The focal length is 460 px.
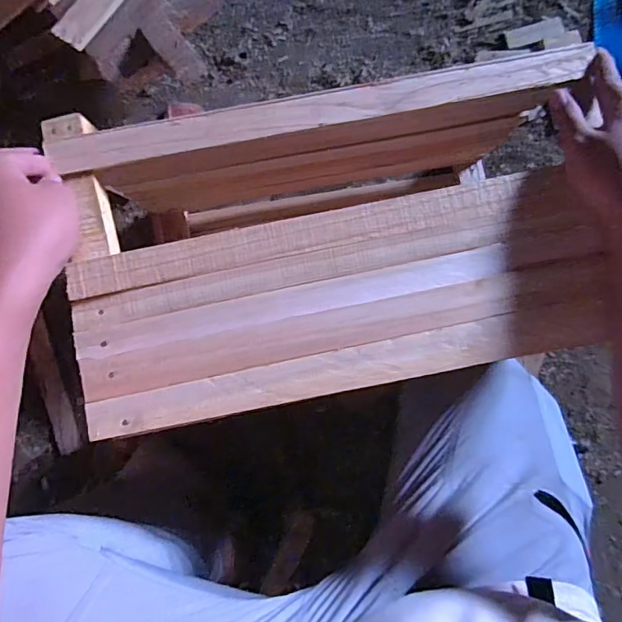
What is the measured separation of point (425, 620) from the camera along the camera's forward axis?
0.36 metres

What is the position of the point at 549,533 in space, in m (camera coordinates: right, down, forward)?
(0.253, 0.235, 0.502)

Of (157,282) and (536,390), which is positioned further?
(536,390)

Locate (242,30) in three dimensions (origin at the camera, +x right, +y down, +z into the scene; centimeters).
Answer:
(-11.6, -47.2, 75.1)

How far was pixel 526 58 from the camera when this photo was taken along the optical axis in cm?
42.7

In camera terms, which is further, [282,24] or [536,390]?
[282,24]

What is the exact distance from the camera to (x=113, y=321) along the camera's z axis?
0.41 m

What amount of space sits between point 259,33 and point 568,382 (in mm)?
778

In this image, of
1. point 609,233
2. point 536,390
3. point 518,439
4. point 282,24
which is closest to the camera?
point 609,233

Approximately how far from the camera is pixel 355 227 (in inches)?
16.38

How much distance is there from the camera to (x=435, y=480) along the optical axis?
533 millimetres

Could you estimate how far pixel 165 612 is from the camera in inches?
15.47

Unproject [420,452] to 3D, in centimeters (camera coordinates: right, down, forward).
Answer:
(13.4, 17.1, 57.2)

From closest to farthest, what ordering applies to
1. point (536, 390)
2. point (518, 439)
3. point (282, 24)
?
point (518, 439)
point (536, 390)
point (282, 24)

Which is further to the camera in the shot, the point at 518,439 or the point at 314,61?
the point at 314,61

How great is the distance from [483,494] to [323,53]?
70.0 cm

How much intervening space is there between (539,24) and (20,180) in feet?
2.70

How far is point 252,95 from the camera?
0.76 meters

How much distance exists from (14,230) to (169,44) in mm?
217

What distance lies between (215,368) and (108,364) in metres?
0.09

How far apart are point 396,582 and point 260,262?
317mm

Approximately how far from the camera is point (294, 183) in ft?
2.46

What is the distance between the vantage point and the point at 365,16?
0.76 meters
